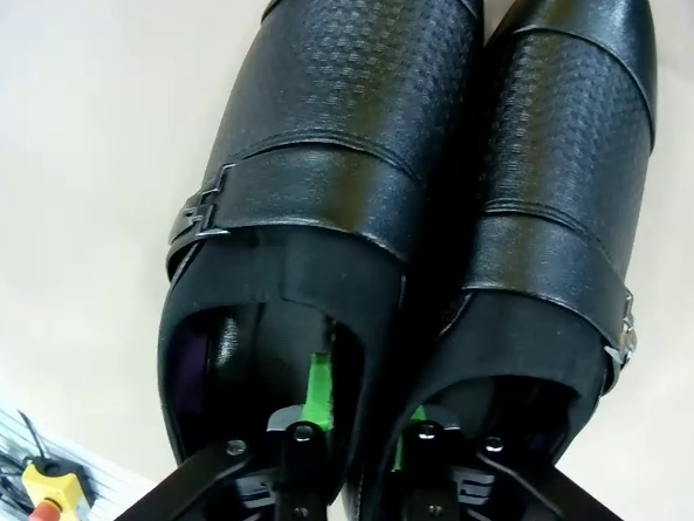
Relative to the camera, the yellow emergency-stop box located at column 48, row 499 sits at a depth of 38 centimeters.
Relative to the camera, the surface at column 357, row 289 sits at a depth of 10 centimeters.
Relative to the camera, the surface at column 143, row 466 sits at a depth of 24 centimeters.
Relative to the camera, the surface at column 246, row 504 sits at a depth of 9 centimeters.
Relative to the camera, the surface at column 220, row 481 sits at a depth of 8 centimeters.
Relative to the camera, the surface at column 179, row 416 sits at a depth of 12 centimeters.
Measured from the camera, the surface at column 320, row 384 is 11 centimeters away.
